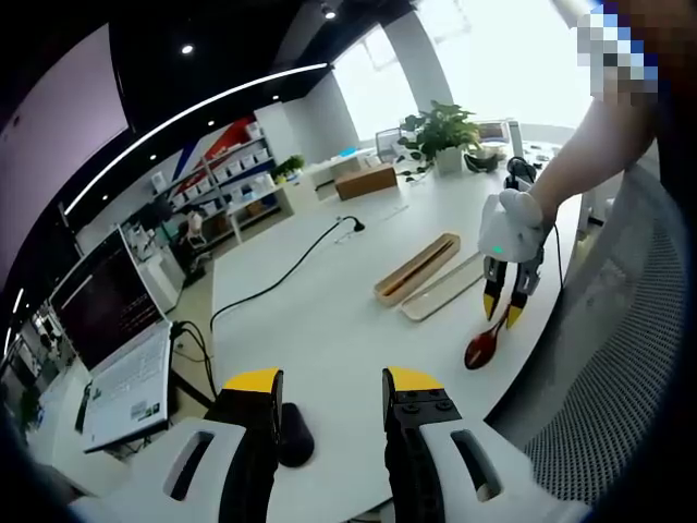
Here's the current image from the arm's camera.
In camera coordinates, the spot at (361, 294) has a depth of 47.1 cm.
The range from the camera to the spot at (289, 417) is 25.9 cm.
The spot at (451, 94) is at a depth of 200.1 cm.
